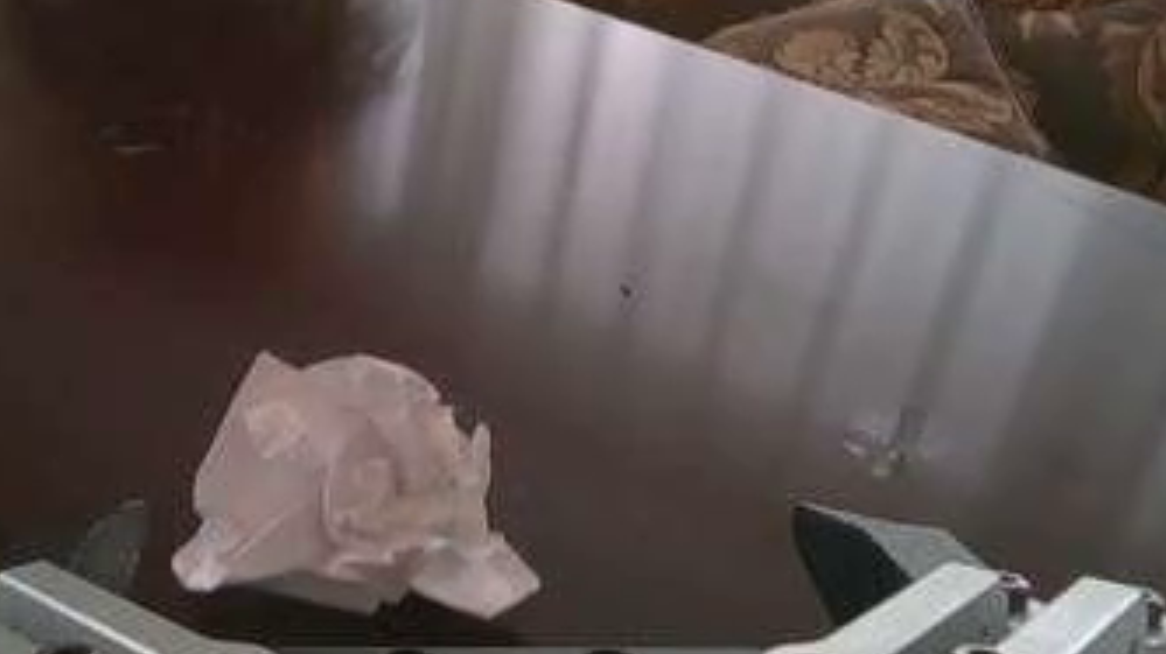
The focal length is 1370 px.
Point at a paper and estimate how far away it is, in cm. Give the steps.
Location: (348, 480)
Endpoints: (351, 610), (380, 356)
Size in pixels = √((380 - 351)² + (610 - 356)²) = 256 px
Physical size ≈ 4.4 cm
Distance = focal length × physical size / size in pixels = 1370 × 4.4 / 256 = 23.5 cm
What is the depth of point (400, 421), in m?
0.239
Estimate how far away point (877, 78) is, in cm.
131.2
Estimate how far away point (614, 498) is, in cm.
27.3
